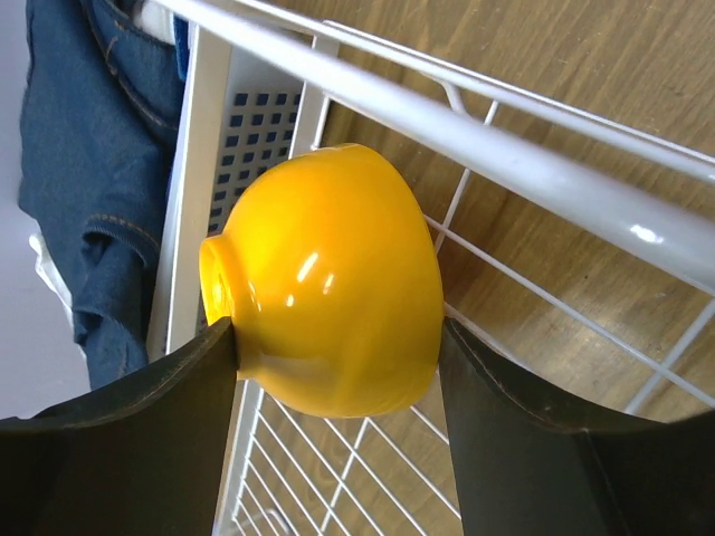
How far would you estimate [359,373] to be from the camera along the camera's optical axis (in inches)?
5.25

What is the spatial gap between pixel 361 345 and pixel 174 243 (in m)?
0.124

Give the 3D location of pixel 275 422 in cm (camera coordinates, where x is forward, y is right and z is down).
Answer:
(37.7, -7.3, 12.9)

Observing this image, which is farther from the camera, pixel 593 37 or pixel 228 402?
pixel 593 37

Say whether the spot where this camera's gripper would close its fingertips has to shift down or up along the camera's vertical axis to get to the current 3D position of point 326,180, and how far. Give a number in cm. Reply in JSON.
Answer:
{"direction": "up", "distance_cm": 4.8}

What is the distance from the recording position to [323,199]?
13.3cm

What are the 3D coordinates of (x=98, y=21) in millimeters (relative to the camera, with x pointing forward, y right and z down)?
(239, -145, -139)

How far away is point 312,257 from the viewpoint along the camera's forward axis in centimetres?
12.8

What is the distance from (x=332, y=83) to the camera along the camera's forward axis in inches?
2.51

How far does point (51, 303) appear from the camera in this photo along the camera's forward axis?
50.0 cm

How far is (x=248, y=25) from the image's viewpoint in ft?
0.256

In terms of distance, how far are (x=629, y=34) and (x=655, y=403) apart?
13.8 cm

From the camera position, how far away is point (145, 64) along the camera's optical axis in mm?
222

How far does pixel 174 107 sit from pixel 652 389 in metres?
0.256

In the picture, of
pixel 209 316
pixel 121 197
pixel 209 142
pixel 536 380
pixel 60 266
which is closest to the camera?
pixel 536 380

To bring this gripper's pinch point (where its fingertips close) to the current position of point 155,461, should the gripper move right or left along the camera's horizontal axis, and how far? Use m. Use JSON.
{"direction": "left", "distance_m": 0.032}

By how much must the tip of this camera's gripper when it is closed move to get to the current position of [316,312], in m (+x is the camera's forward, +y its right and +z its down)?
(-0.022, -0.006, -0.007)

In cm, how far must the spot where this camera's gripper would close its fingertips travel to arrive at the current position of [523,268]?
9.5

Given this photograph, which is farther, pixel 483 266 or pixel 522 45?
pixel 483 266

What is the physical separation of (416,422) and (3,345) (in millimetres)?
503

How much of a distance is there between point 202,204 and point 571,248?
0.159 meters

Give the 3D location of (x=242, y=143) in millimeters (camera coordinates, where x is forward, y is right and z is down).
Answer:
(220, -59, -65)

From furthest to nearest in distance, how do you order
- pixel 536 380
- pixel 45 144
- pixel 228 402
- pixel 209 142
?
pixel 45 144
pixel 209 142
pixel 228 402
pixel 536 380

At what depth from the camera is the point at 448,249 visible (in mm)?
224

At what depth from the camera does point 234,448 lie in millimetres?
330

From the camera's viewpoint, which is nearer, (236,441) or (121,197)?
(121,197)

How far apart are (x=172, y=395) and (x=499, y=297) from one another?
15.9 centimetres
